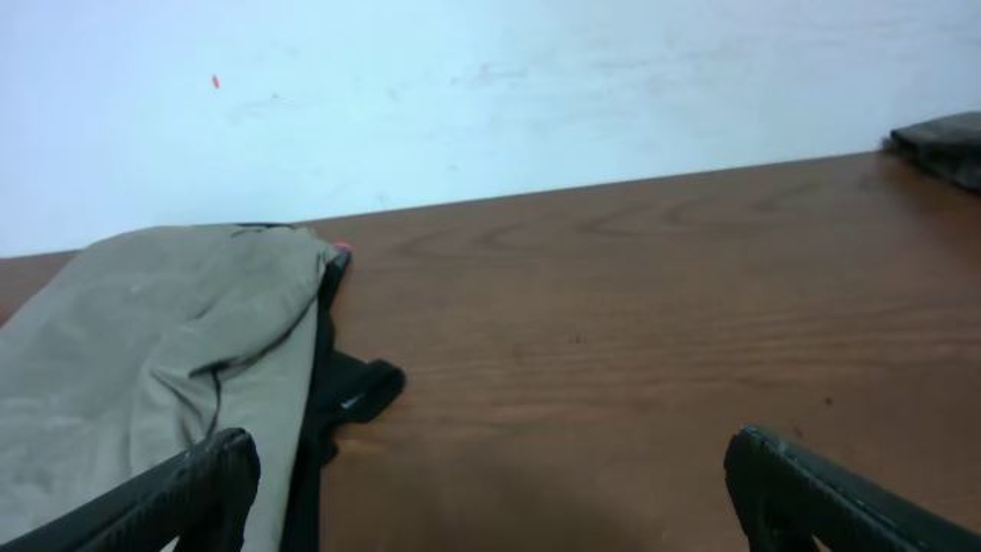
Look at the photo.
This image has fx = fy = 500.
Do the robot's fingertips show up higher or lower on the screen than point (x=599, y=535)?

Higher.

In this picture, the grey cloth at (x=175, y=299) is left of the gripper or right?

Left.

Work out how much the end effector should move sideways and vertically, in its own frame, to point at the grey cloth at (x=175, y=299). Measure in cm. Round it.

Left 25 centimeters, down 11 centimeters.

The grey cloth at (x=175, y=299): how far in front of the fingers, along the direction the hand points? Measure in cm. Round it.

26 centimeters.

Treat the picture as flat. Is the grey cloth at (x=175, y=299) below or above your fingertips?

Above.

